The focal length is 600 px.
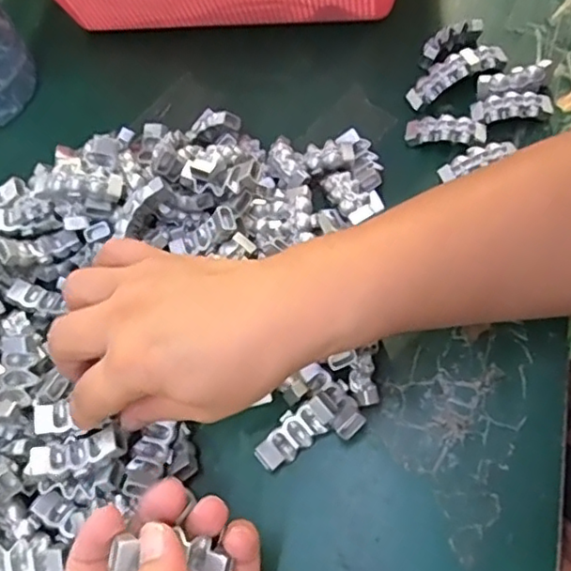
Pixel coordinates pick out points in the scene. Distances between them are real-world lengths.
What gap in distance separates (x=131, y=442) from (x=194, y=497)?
0.04m

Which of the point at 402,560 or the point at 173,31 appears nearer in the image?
the point at 402,560

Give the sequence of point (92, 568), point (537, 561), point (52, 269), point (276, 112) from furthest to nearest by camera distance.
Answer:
1. point (276, 112)
2. point (52, 269)
3. point (537, 561)
4. point (92, 568)

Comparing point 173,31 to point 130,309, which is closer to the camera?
point 130,309

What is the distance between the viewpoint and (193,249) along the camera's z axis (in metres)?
0.35

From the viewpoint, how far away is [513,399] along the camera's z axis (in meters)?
0.31

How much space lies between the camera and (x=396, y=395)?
0.32m

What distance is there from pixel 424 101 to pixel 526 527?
0.26 metres

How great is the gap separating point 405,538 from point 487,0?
36.3 centimetres

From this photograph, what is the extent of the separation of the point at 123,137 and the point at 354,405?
225 mm

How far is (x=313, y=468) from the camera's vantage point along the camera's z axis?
311 millimetres

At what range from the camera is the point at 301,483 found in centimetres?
30.8

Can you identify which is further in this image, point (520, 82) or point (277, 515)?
point (520, 82)

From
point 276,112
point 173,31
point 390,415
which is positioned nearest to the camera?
point 390,415

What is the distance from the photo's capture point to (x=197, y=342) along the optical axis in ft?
0.82

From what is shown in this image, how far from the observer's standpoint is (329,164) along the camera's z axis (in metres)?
0.37

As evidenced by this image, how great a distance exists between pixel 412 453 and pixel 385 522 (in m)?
0.04

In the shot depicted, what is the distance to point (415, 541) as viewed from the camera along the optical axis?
290 mm

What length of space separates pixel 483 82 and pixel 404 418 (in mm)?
221

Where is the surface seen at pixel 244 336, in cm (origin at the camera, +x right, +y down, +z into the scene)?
(-1.7, 2.1, 25.1)

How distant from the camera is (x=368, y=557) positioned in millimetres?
290

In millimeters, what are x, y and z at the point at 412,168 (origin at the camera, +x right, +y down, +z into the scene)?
(80, -74, 382)

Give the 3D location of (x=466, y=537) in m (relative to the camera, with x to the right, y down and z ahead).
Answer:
(0.086, 0.119, 0.286)
